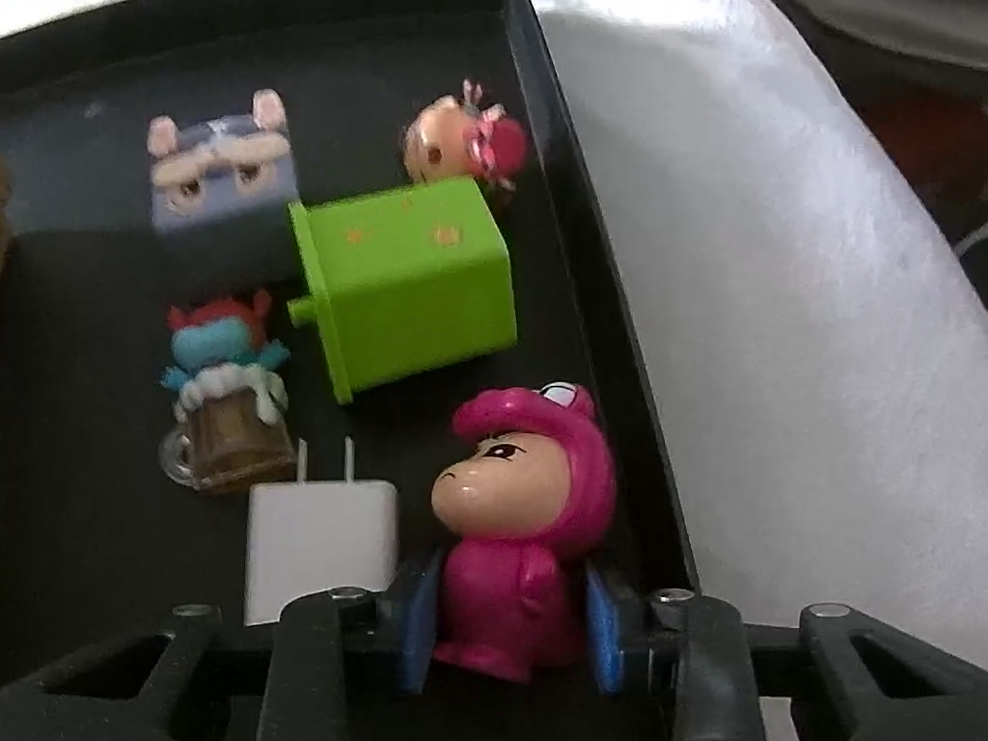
> Spin the picture a full turn in its own plane. Which side of the bright pink hooded toy figurine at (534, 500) is the white plug-in wall charger on then, right or left?
Left
> If this shot were printed on clear film and looked at from the back, would the bright pink hooded toy figurine appear on the right or left of the white plug-in wall charger?
Left
> Scanning the photo from its right edge to its left, does the centre come after or before the shallow black tray at (72, 543)?
Before
